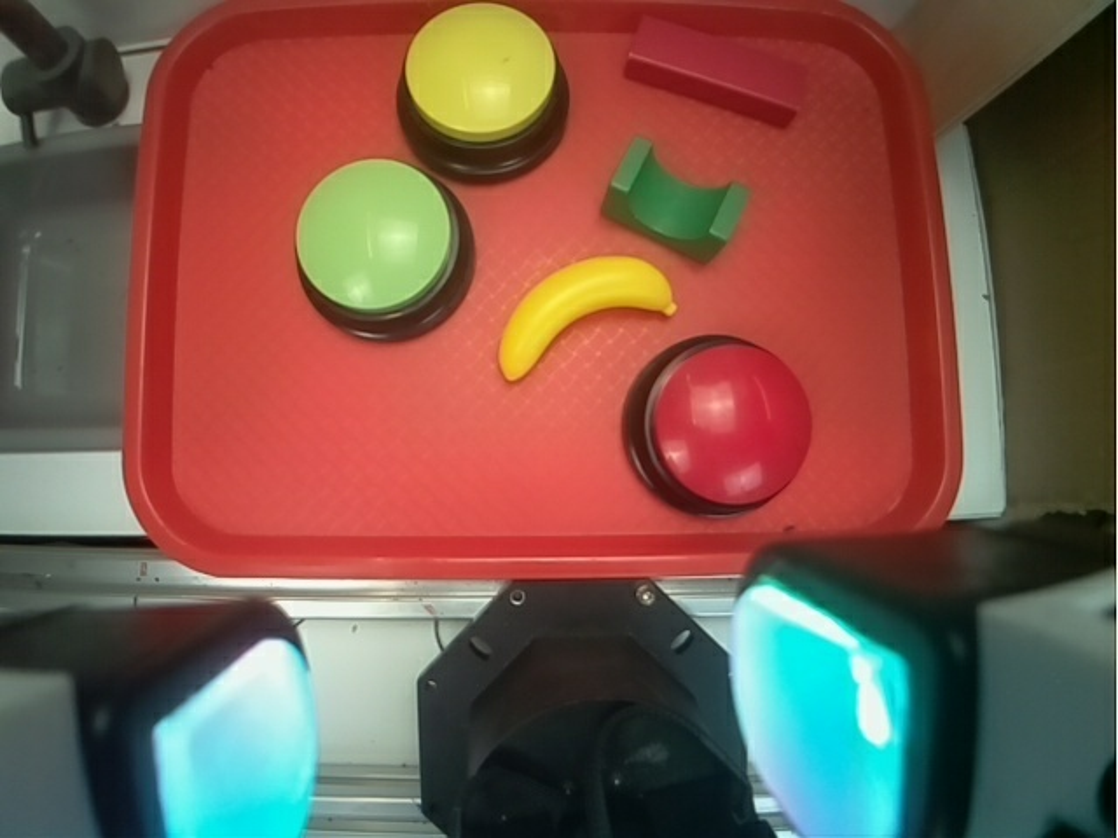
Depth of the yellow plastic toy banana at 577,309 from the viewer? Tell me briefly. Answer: It's 27.1 centimetres away.
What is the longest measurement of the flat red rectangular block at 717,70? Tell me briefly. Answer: I make the flat red rectangular block at 717,70 about 9.3 centimetres.
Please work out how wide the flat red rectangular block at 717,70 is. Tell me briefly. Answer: Best guess: 3.4 centimetres.
